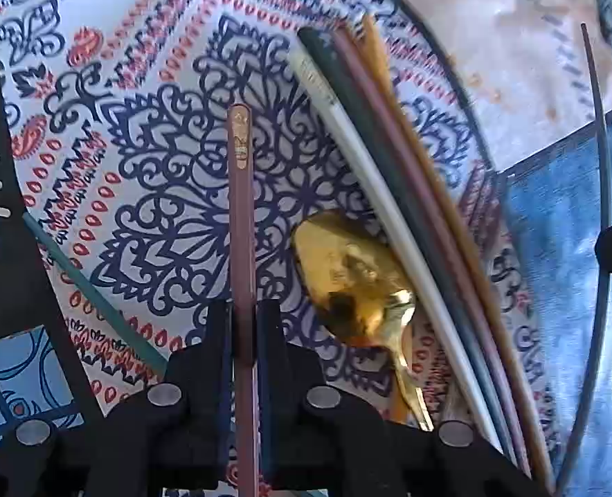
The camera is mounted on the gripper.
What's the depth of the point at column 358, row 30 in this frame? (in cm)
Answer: Around 15.5cm
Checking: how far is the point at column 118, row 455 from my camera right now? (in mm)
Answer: Around 61mm
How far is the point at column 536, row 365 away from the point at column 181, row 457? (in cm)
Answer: Around 16.0cm
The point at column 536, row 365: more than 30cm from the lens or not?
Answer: No
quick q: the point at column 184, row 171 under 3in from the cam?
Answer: No
